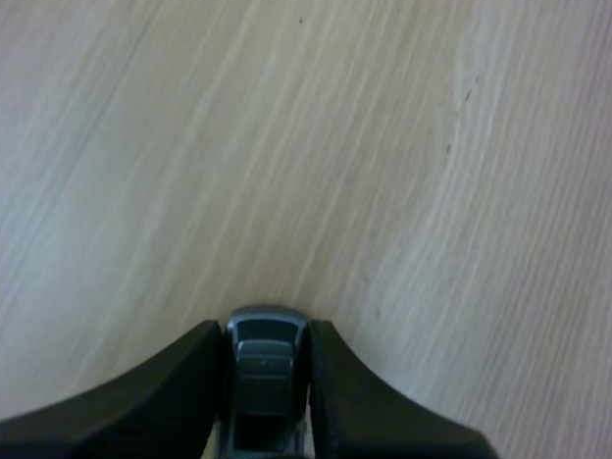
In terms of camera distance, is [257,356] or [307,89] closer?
[257,356]

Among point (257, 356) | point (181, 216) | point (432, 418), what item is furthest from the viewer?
point (181, 216)

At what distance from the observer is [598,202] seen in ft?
0.47

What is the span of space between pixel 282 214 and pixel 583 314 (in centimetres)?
11.8

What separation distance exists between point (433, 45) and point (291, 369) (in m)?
0.12

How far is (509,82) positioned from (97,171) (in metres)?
0.15

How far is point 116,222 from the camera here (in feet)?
0.40

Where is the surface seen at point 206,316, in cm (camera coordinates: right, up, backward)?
(-3.2, -2.8, -12.3)

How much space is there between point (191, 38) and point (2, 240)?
88 mm

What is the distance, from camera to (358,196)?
13.2 cm

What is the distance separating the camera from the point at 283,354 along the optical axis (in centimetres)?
10.5

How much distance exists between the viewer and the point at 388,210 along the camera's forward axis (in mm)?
133

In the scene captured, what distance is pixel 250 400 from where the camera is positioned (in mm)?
103

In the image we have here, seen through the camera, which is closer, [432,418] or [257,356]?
[432,418]

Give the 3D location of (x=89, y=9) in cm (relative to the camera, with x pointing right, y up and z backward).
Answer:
(-7.2, 7.3, -12.6)

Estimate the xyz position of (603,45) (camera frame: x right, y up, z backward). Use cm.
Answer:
(11.9, 7.3, -15.0)

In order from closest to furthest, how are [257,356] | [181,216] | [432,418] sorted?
[432,418], [257,356], [181,216]

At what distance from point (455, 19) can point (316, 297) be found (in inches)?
4.59

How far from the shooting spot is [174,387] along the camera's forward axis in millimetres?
78

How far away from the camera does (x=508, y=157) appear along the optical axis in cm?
14.1

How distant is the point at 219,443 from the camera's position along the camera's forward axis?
0.11 meters

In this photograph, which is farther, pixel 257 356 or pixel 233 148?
pixel 233 148

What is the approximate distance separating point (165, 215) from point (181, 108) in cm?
3.6
